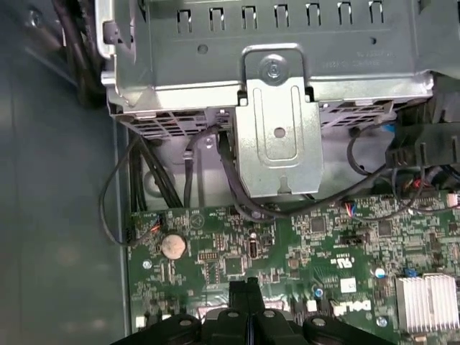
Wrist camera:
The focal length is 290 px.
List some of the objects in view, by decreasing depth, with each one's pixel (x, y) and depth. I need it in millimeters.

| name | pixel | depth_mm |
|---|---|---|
| black cable | [138, 172] | 256 |
| black cable | [190, 149] | 254 |
| black cable | [170, 202] | 251 |
| black cable | [149, 156] | 247 |
| green circuit board | [323, 255] | 242 |
| silver heat sink | [428, 303] | 234 |
| black cable | [353, 163] | 233 |
| black cable | [123, 159] | 219 |
| black cable | [224, 150] | 177 |
| black plastic part | [425, 145] | 171 |
| silver metal bracket | [277, 126] | 163 |
| black cable | [75, 42] | 137 |

